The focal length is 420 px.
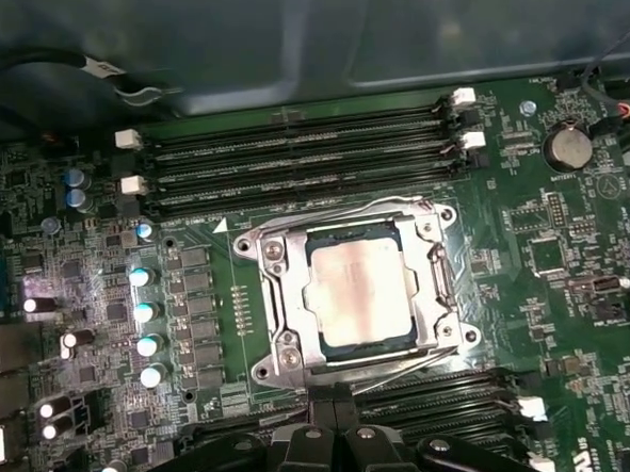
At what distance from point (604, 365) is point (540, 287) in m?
0.046

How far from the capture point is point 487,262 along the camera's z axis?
197mm

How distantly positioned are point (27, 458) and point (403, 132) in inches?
8.35

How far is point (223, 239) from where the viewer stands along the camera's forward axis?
18.7cm

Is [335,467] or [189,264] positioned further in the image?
[189,264]

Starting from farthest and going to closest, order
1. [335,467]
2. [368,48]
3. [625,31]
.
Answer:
[625,31], [368,48], [335,467]

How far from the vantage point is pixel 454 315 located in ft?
0.612

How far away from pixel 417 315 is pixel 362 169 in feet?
0.229

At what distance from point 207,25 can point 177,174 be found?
0.069 m

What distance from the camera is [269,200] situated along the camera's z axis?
0.620ft

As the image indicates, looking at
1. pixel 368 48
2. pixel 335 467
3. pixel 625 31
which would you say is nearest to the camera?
pixel 335 467

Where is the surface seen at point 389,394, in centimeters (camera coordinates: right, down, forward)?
(3.2, 6.8, 18.2)

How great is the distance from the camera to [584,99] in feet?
0.702

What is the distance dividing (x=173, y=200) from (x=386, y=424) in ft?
0.438

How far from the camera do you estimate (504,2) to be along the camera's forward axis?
0.152m

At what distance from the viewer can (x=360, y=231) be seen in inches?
7.46

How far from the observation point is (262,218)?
190 millimetres

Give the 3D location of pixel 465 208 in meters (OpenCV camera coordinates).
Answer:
(0.070, -0.013, 0.199)

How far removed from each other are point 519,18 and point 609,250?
4.61 inches

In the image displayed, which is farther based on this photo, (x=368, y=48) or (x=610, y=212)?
(x=610, y=212)

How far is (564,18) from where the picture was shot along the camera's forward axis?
16.9 centimetres

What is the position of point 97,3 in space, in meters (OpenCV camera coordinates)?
(-0.064, -0.068, 0.121)

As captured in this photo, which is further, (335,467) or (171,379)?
(171,379)
